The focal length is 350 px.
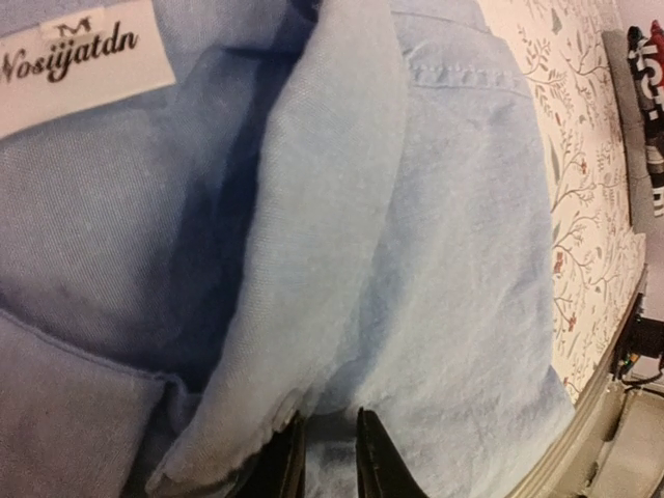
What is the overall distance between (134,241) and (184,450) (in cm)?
4.4

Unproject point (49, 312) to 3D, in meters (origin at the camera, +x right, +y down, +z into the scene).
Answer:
(-0.050, 0.012, 0.049)

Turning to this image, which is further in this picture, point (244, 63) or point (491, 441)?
point (491, 441)

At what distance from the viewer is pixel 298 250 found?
0.228ft

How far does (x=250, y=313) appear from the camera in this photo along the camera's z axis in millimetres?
63

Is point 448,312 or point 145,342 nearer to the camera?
point 145,342

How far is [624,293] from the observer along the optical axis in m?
0.369

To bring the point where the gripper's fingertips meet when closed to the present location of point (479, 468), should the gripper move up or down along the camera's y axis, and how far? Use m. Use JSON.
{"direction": "down", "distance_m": 0.043}

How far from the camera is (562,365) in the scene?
0.232m

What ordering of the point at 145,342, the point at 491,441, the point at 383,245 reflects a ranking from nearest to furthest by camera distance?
the point at 145,342 < the point at 383,245 < the point at 491,441

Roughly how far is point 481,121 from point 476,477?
5.58 inches

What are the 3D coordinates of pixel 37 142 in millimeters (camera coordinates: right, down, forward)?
(-51, -18, 46)

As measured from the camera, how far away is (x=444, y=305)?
0.335ft

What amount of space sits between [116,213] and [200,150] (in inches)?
0.79

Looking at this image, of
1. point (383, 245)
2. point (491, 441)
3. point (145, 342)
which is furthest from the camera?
point (491, 441)

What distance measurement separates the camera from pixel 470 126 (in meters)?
0.101

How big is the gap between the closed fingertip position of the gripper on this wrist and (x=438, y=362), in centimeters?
3.8

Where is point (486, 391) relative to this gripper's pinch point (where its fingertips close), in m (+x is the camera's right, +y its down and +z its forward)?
(0.059, 0.004, 0.024)

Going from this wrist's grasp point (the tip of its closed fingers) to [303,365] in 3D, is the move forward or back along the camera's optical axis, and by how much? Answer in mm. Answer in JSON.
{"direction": "back", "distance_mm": 17}

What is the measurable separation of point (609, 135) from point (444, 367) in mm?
340

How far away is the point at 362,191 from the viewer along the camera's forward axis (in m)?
0.080

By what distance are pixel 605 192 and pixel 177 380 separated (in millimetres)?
364

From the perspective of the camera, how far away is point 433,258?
0.315 feet

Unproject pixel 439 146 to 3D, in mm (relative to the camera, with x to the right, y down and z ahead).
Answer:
(31, -28, 94)

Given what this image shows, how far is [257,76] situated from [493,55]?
0.085 m

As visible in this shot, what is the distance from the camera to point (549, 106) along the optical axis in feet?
0.590

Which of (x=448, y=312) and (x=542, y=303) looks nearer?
(x=448, y=312)
